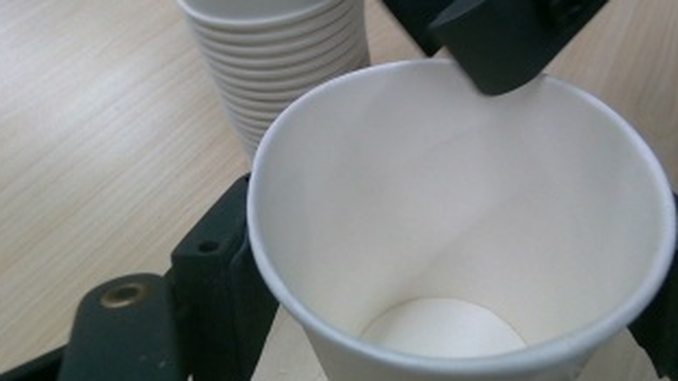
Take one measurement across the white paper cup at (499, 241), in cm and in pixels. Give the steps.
Real size ≈ 5.9 cm
Opposite edges: (252, 241), (676, 241)
Size in the image = 676 - 252 = 424 px
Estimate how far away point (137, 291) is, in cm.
6.4
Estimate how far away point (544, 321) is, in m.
0.101
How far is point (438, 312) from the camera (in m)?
0.129
